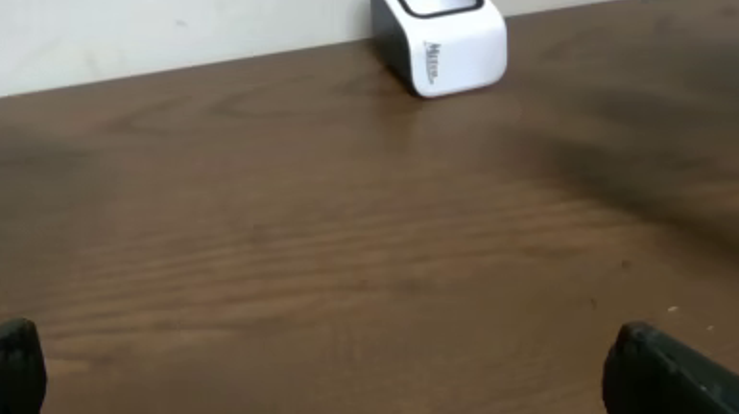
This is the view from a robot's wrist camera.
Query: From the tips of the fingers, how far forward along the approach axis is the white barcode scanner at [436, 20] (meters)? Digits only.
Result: 0.423
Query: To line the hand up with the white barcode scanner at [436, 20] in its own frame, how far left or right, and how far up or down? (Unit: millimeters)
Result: 94 right, 66 down
